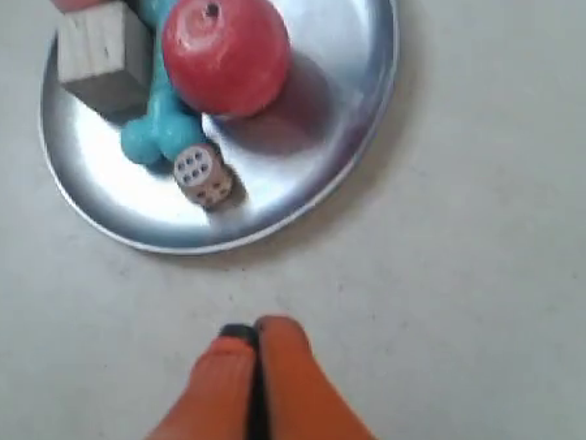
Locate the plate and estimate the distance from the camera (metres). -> <349, 33>, 0.418 m
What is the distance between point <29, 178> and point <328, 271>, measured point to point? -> 0.235 m.
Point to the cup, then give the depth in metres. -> Not in the image.
